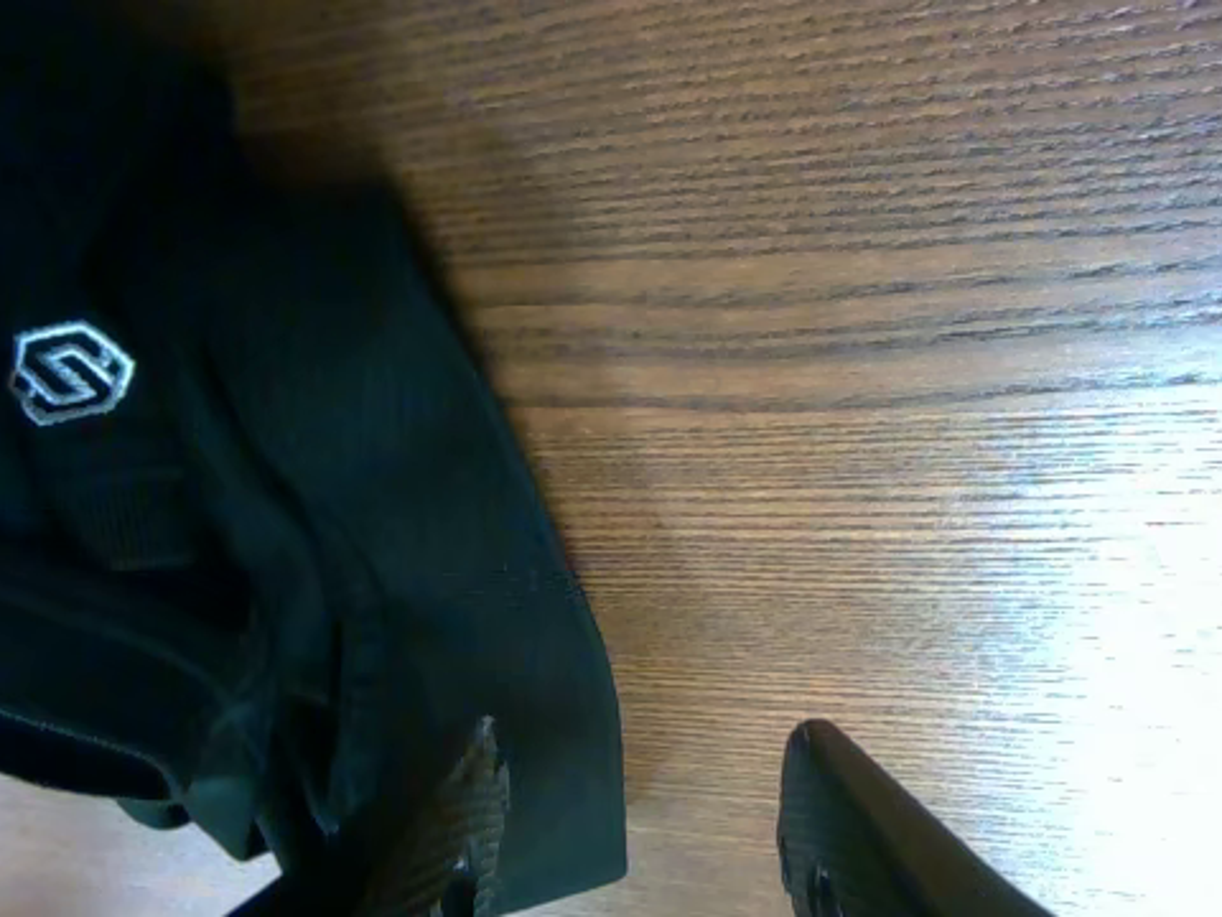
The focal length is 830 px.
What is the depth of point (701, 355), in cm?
15.0
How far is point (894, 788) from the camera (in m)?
0.073
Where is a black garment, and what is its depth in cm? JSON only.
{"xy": [202, 594], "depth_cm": 15.4}
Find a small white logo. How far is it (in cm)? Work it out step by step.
Location: (72, 365)
Edge pixels: (61, 323), (81, 416)
Size in the image = √((81 − 61)² + (416 − 323)²) = 95 px
True size ≈ 1.5 cm
Depth = focal length × true size ÷ size in the image = 830 × 1.5 ÷ 95 = 13.1 cm
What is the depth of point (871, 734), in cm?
18.1
